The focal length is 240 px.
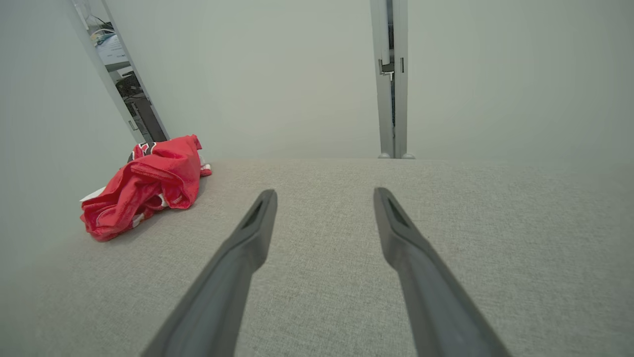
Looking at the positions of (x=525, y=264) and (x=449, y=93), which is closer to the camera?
(x=525, y=264)

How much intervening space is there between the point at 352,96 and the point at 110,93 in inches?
30.11

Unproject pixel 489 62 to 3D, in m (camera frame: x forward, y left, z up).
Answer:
(0.523, -0.375, 0.252)

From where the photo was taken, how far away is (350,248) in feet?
0.858

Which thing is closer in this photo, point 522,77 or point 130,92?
point 522,77

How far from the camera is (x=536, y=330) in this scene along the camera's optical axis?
0.167 metres

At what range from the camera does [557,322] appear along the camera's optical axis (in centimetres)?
16.8

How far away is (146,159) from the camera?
15.00 inches

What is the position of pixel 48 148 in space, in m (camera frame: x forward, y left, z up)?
(0.642, 0.744, 0.084)

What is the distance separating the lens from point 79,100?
69.4 centimetres

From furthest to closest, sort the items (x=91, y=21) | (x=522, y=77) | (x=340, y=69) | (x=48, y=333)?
(x=91, y=21) → (x=340, y=69) → (x=522, y=77) → (x=48, y=333)

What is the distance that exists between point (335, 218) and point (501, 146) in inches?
21.15

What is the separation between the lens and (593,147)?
51.9 cm

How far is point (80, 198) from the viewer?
2.342 feet

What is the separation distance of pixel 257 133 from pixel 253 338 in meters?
0.764

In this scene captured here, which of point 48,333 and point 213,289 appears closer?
point 213,289

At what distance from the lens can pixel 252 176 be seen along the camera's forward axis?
1.514ft

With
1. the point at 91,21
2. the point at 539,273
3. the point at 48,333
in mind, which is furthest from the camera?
the point at 91,21

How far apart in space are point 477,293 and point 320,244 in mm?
150

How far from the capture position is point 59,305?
287 millimetres

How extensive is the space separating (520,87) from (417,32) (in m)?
0.254

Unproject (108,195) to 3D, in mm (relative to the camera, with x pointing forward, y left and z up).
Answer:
(370, 322, -26)

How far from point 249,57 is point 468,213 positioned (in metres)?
0.729
